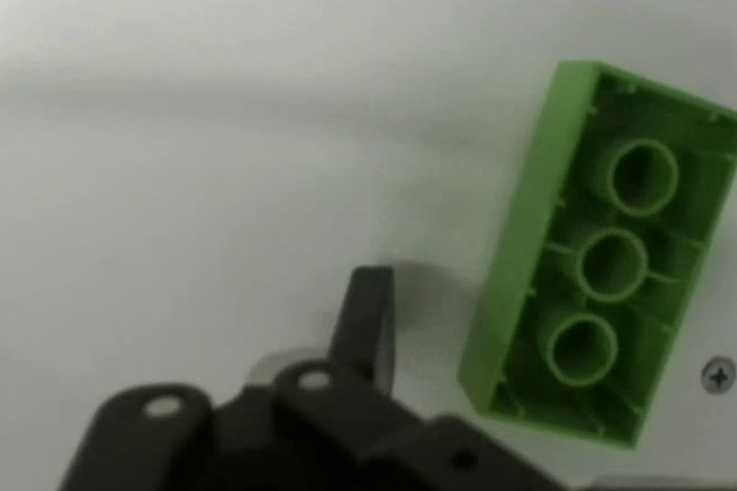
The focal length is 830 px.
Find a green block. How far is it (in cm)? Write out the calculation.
Location: (634, 155)
Edges: (540, 426), (658, 85)
Size in pixels = √((658 - 540)² + (426 - 85)²) = 361 px
True size ≈ 6.9 cm
Depth = focal length · true size / size in pixels = 830 · 6.9 / 361 = 15.9 cm
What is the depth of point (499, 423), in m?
0.173
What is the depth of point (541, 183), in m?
0.155
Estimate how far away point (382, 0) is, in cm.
14.9
